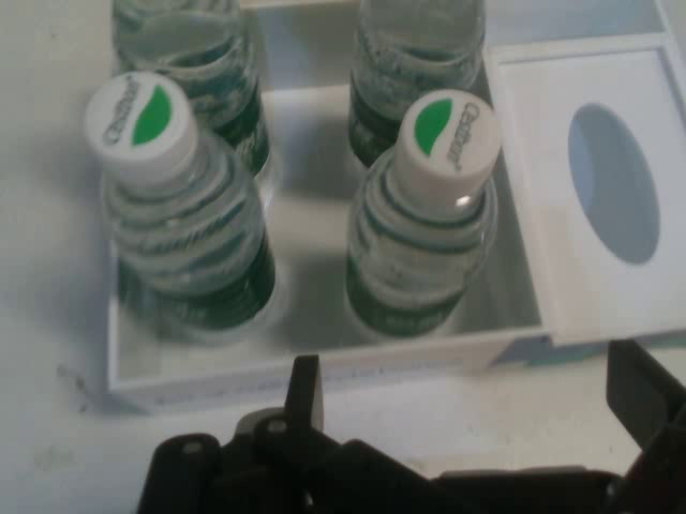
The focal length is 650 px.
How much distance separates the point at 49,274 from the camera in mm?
367

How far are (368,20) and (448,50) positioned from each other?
0.118 feet

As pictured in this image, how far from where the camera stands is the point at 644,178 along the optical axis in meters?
0.33

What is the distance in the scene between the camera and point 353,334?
1.183 ft

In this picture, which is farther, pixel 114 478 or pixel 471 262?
pixel 114 478

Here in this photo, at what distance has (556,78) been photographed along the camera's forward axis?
0.34m

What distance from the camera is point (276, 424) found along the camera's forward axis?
0.13 metres

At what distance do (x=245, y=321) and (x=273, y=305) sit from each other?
3.9 centimetres

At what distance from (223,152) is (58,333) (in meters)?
0.18

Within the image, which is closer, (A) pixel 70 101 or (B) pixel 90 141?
(B) pixel 90 141

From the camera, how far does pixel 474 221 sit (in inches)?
8.88

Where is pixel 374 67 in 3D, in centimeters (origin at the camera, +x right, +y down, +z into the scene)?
(1.4, -8.3, 28.7)

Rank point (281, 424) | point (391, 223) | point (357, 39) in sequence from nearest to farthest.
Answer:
point (281, 424) → point (391, 223) → point (357, 39)

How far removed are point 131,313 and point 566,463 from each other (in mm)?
234

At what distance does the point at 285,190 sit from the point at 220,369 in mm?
147

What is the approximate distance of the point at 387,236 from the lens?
0.23 metres

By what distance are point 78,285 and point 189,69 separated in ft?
0.53

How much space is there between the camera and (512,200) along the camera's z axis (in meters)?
0.32

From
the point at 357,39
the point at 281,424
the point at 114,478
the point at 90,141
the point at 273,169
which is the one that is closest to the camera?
the point at 281,424

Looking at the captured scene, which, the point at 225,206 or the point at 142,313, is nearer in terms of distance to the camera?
the point at 225,206

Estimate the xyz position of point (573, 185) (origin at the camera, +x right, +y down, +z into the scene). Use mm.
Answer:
(114, -35, 324)

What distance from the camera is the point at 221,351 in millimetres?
354

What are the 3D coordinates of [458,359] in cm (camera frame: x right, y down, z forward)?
(5.6, 5.1, 31.8)
